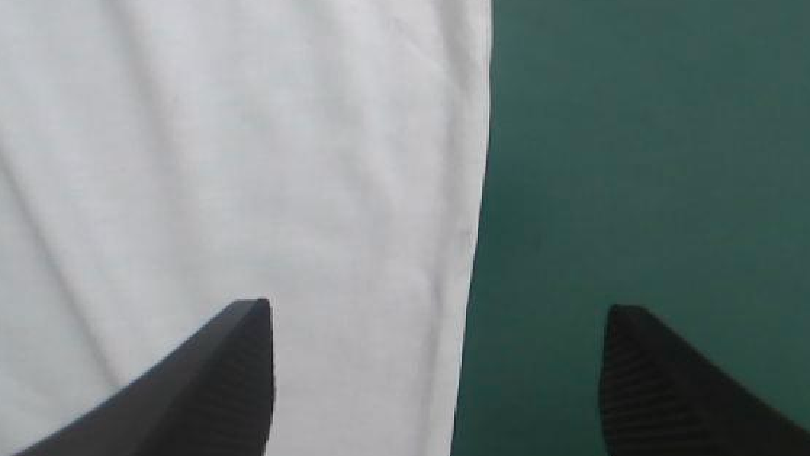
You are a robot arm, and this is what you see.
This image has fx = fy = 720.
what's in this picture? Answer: a piece of white fabric lies over part of a plain dark green surface, with two dark gripper fingers poking in at the bottom.
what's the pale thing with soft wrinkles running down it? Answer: it's a piece of white cloth.
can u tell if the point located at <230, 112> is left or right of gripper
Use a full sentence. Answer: From the hand's current position, the point located at <230, 112> is to the left.
